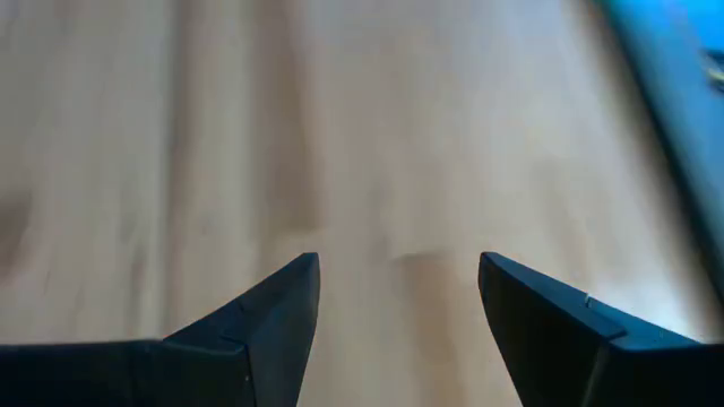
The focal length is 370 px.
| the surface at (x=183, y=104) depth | 9.0 inches. |
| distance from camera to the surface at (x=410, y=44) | 12.1 inches. |
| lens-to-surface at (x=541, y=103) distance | 13.2 inches. |
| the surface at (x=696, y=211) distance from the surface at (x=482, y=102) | 8.7 inches. |
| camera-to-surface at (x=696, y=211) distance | 12.9 inches. |
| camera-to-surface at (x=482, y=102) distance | 12.2 inches. |
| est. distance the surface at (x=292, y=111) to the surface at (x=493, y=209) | 6.4 inches. |
